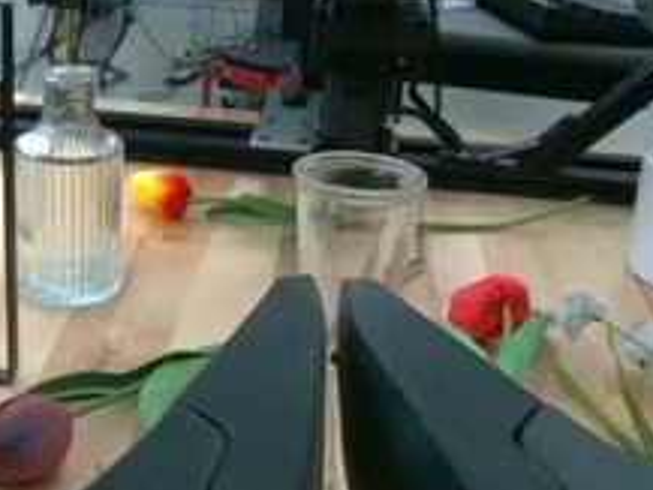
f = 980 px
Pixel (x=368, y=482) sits 9.1 cm from the camera.
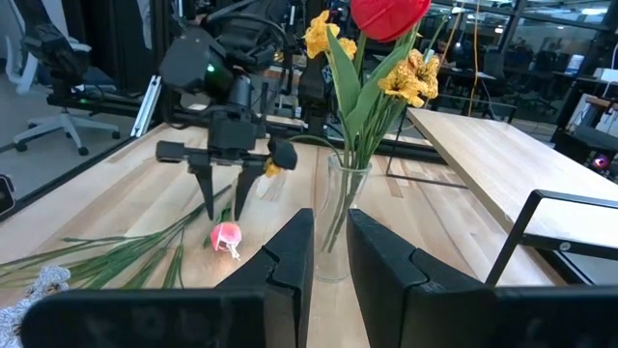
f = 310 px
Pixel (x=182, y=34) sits 35.8 cm from the camera.
